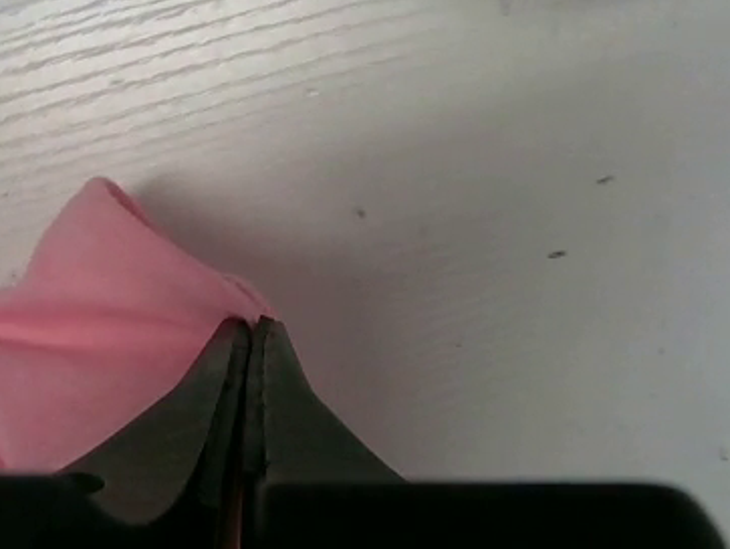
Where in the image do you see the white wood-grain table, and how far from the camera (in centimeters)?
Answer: column 549, row 223, 20.6cm
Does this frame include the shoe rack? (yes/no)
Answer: no
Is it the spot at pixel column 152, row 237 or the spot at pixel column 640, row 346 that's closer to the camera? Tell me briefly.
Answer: The spot at pixel column 152, row 237 is nearer the lens.
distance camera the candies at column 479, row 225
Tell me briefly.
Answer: This photo doesn't show any candies.
